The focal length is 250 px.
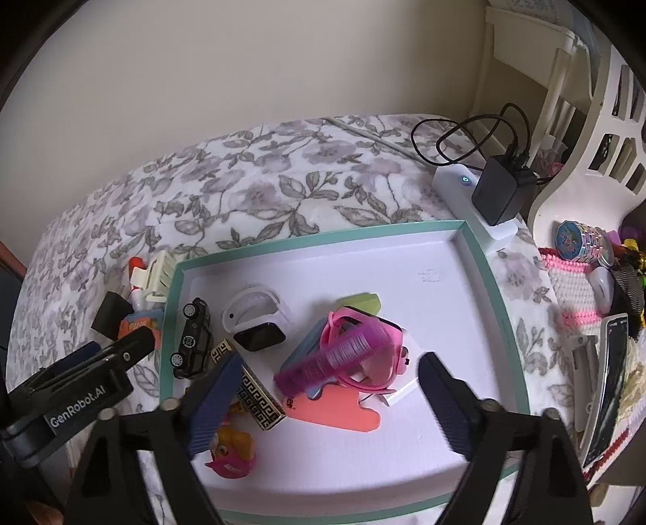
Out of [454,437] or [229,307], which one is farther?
[229,307]

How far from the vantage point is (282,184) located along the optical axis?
0.290 m

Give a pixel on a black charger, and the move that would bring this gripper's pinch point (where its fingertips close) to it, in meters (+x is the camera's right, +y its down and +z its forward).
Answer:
[501, 194], offset (0.157, -0.118, 0.045)

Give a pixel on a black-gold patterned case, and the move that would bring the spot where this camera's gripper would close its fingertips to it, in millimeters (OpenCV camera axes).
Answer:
(254, 392), offset (-55, 44, 39)

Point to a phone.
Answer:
(610, 384)

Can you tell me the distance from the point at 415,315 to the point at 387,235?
0.254 feet

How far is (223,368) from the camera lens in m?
0.093

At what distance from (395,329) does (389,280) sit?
75 mm

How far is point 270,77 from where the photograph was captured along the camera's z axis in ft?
1.055

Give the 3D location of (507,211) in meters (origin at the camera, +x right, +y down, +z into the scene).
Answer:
(0.172, -0.070, 0.183)

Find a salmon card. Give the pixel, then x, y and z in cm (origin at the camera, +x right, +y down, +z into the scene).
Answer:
(343,412), at (1.1, 8.8, 15.4)

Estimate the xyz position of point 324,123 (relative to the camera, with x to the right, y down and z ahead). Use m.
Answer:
(-0.005, -0.277, 0.363)

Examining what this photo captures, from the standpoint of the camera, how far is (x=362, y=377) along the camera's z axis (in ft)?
0.517

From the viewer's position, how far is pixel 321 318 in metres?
0.208

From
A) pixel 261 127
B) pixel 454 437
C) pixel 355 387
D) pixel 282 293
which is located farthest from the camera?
pixel 261 127

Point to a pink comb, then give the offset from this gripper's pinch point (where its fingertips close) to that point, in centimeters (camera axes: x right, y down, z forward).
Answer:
[339, 355], offset (0.6, 0.7, 1.6)

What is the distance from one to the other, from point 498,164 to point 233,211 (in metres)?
0.282

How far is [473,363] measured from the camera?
0.580 feet

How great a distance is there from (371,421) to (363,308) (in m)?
0.088

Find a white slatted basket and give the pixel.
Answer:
[586,141]

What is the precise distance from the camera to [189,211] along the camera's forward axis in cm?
28.9

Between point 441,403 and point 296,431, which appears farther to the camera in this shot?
point 296,431

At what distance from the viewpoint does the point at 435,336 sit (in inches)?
7.56
